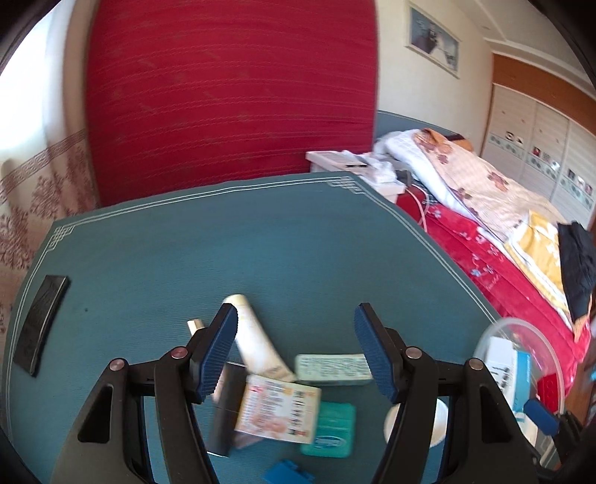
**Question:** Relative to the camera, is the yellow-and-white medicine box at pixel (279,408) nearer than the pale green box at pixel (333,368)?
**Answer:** Yes.

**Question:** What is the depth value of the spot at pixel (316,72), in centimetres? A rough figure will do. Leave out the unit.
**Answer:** 99

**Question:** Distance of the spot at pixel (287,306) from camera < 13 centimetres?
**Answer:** No.

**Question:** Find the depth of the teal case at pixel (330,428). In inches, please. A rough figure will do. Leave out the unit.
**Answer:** 5

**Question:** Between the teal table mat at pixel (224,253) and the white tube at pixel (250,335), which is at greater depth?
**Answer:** teal table mat

